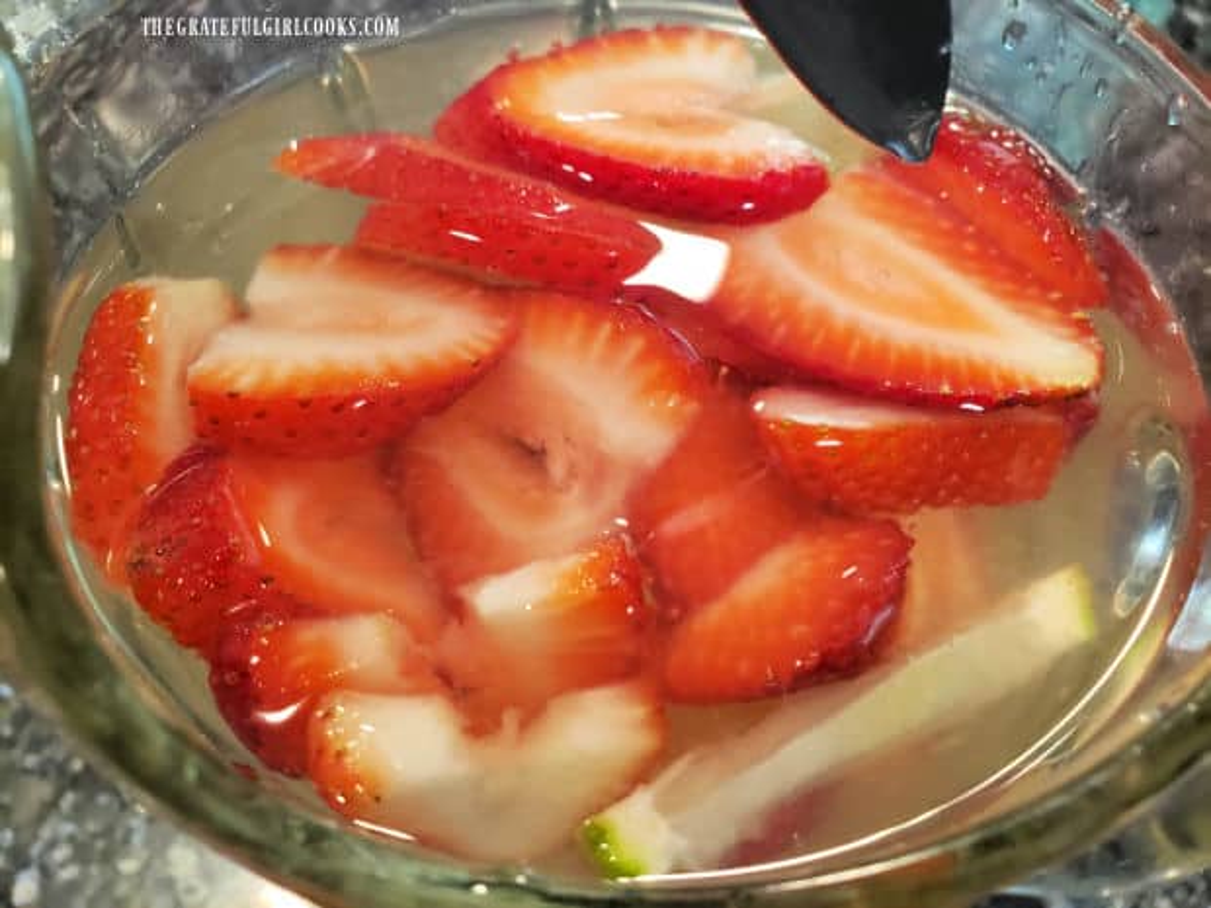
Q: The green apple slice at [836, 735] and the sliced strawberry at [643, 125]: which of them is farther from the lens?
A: sliced strawberry
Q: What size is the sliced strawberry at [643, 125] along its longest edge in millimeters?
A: 41
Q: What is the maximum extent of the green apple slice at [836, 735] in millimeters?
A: 50
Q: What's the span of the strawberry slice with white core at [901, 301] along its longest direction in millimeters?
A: 38
